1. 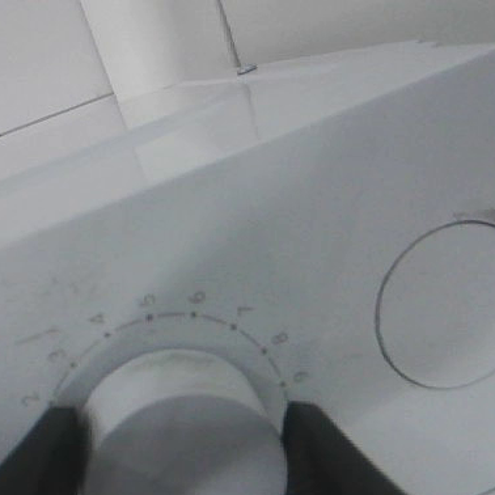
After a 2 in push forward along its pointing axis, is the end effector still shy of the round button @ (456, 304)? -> no
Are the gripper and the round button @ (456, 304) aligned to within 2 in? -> no
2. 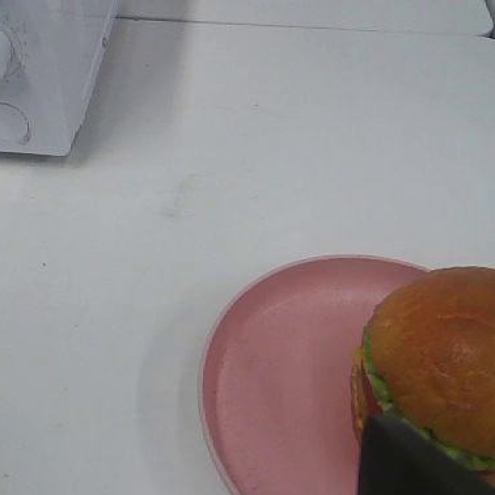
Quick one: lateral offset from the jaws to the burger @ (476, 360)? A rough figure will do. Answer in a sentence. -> In the left-right direction, the burger @ (476, 360) is displaced from the claw by 5 in right.
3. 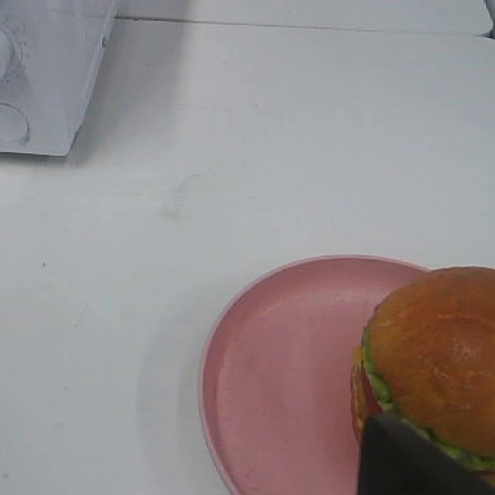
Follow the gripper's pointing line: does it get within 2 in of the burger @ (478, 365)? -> no
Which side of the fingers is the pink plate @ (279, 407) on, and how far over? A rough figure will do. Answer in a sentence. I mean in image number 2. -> To line the gripper up with the pink plate @ (279, 407), it needs to move 3 in right.
